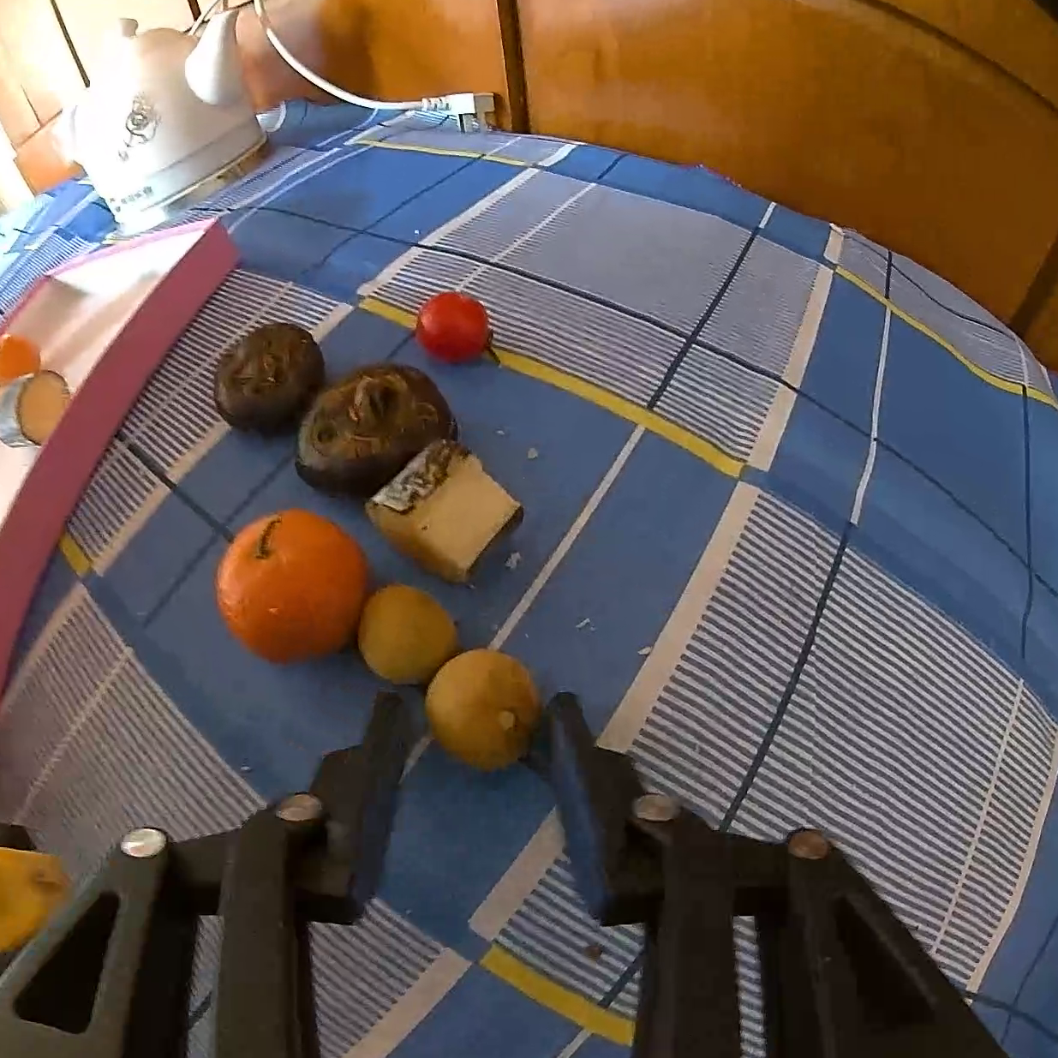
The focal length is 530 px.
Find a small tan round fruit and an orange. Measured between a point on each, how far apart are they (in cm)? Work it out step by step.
Small tan round fruit: pixel (479, 701), depth: about 11.0 cm
Orange: pixel (294, 576), depth: about 11.6 cm
Gap in the image plane: about 5.0 cm
Depth gap = 11.6 - 11.0 = 0.6 cm
Distance = sqrt(gap in the image plane^2 + depth gap^2) = sqrt(5.0^2 + 0.6^2) = 5.0 cm
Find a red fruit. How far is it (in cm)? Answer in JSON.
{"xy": [451, 325], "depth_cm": 16.7}
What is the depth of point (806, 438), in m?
0.152
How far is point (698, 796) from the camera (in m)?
0.115
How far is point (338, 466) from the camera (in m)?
0.144
